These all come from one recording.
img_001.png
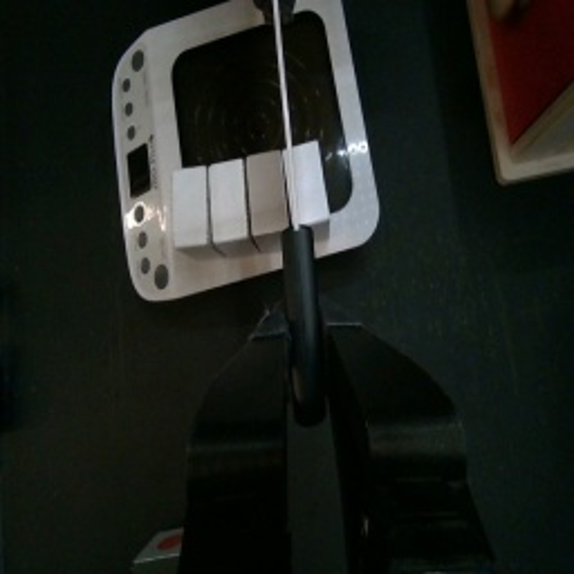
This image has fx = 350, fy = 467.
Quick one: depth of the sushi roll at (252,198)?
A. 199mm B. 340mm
A
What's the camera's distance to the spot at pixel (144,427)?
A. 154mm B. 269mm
B
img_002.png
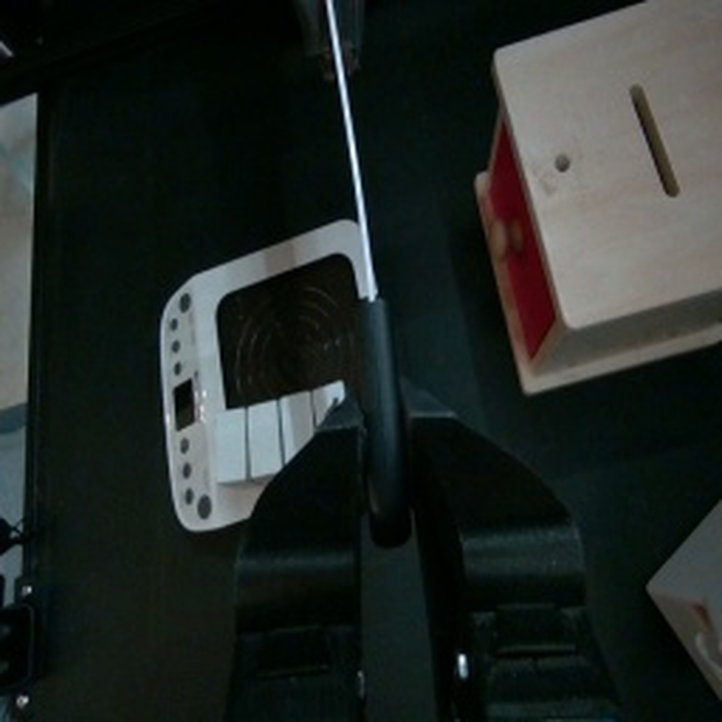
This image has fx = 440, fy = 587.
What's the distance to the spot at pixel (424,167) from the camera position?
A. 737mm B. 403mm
B
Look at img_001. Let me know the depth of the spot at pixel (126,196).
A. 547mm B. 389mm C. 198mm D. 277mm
D
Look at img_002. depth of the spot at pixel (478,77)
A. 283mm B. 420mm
B
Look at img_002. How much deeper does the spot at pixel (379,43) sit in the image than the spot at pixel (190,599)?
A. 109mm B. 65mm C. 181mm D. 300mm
A
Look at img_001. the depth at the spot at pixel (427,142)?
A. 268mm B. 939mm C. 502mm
A
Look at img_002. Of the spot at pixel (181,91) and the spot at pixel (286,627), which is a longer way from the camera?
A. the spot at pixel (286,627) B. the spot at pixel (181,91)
B
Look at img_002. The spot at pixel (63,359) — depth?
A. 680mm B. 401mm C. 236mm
B
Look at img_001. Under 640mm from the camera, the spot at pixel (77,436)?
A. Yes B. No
A
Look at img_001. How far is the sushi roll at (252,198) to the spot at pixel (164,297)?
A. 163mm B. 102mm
B
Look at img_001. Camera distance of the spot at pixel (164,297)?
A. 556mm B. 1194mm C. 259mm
C
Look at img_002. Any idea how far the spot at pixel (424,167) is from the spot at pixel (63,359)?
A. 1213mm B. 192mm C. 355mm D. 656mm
C
